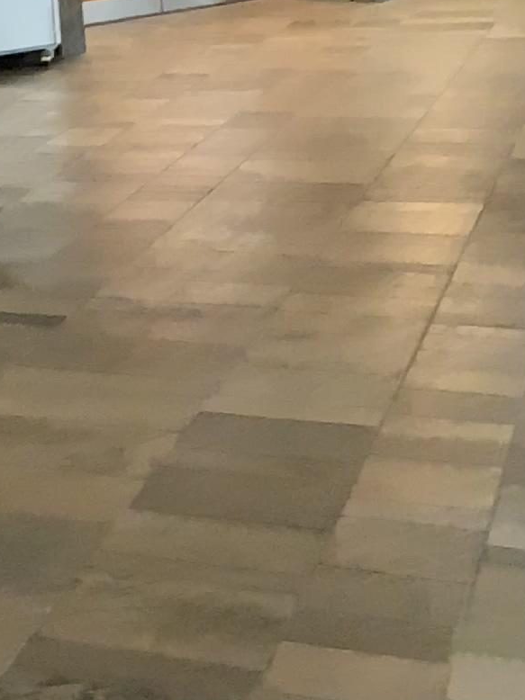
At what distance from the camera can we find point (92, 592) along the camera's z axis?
288 cm

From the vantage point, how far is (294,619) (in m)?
2.77

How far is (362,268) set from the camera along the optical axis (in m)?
4.54

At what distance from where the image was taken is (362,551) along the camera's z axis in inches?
117

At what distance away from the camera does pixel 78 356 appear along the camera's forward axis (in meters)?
4.00

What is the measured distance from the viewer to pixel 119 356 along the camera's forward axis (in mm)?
3990

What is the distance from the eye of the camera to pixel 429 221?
4.92 meters

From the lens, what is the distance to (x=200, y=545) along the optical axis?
3.03 meters
